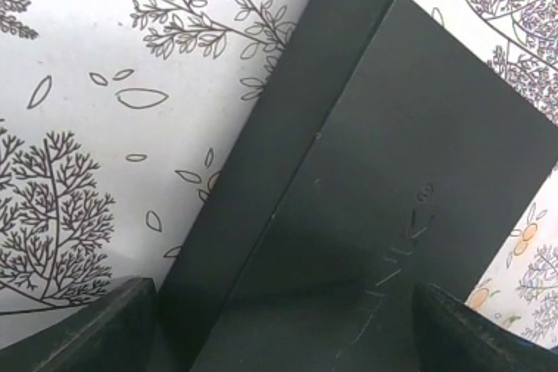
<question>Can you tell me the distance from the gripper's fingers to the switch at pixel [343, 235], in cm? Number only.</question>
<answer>2.2</answer>
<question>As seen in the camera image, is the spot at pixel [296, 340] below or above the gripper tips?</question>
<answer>below</answer>
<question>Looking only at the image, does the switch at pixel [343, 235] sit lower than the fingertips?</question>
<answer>no</answer>
